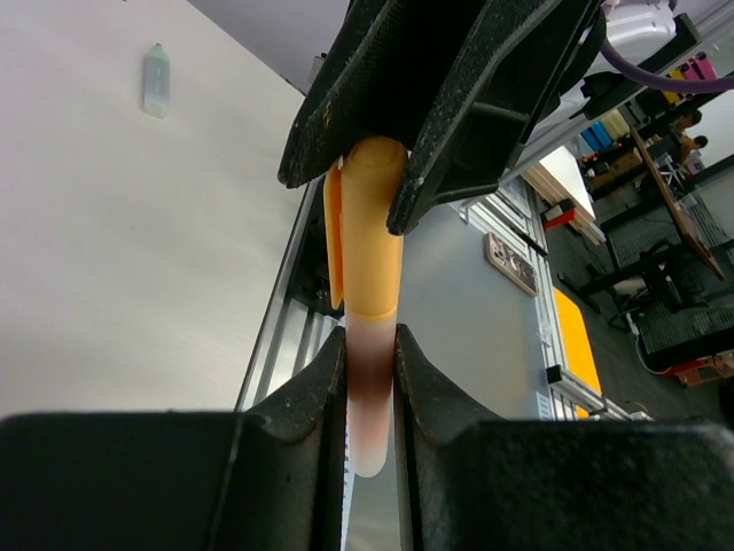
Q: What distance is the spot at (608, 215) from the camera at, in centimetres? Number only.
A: 432.2
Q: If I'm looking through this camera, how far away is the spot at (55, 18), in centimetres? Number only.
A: 43.0
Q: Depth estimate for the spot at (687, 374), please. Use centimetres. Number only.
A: 403.6
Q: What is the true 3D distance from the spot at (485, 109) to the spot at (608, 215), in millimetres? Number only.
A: 4787
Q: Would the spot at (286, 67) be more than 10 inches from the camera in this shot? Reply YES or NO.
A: YES
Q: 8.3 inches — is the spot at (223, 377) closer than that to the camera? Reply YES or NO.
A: NO
